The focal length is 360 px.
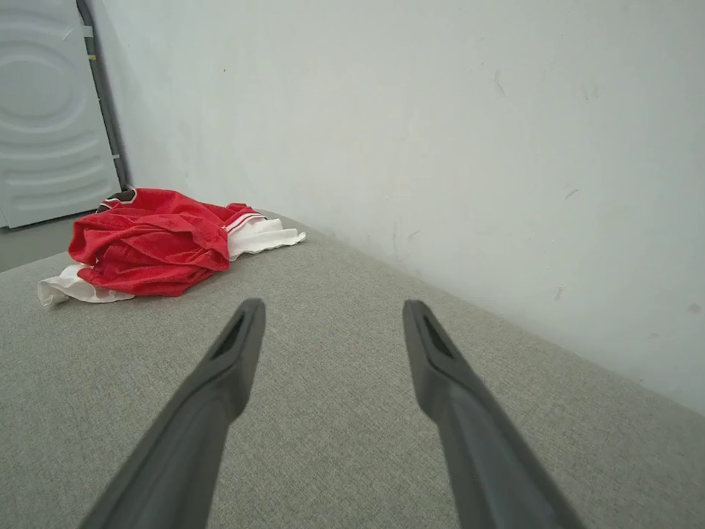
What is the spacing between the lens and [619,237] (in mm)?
406

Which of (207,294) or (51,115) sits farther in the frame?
(51,115)

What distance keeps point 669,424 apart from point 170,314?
0.45m

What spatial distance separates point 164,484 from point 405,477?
203mm

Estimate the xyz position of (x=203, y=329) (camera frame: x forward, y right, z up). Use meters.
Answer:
(0.329, -0.138, -0.060)

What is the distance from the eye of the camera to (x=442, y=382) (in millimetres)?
80

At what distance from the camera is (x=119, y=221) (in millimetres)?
406

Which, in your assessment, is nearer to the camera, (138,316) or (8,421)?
(8,421)

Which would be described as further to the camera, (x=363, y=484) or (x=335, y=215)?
(x=335, y=215)

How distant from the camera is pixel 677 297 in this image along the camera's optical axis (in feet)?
1.27

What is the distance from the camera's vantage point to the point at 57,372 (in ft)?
0.93

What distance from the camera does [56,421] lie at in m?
0.25

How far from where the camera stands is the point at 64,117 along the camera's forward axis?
1320 mm

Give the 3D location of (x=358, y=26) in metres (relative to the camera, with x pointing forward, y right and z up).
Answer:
(0.545, 0.008, 0.360)

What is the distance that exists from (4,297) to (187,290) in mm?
211

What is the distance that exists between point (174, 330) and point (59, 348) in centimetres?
10.1

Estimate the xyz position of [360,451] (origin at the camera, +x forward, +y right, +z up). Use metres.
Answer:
(0.236, 0.005, -0.122)

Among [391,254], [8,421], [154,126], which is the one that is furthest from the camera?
[154,126]

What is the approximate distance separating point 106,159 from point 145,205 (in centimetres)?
132.0

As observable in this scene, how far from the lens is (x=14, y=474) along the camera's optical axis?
0.708 feet

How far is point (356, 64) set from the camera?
57.0 centimetres

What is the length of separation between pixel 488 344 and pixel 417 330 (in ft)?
0.98

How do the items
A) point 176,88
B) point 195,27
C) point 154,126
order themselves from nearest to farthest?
point 195,27
point 176,88
point 154,126
